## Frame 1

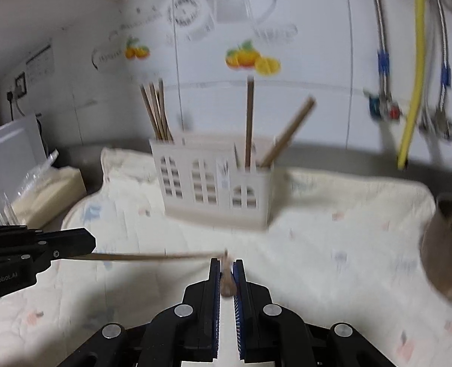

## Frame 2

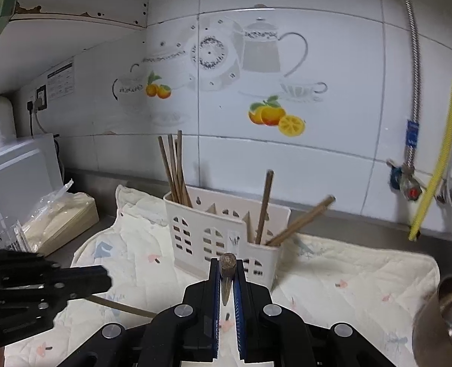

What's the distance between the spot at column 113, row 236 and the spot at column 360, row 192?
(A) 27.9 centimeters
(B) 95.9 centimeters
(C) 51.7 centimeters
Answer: C
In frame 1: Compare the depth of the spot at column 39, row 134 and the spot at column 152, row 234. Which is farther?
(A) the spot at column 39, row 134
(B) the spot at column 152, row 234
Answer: A
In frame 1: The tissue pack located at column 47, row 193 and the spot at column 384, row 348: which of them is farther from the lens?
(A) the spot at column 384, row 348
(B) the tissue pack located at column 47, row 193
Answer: B
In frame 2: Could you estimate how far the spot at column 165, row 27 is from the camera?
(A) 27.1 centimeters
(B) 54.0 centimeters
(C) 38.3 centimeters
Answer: C
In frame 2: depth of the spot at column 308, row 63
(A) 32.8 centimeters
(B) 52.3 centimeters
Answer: A
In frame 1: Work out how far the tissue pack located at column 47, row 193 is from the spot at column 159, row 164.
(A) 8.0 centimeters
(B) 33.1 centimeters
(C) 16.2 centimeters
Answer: B
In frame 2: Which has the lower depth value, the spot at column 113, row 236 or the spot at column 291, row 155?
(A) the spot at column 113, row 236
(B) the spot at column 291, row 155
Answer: B
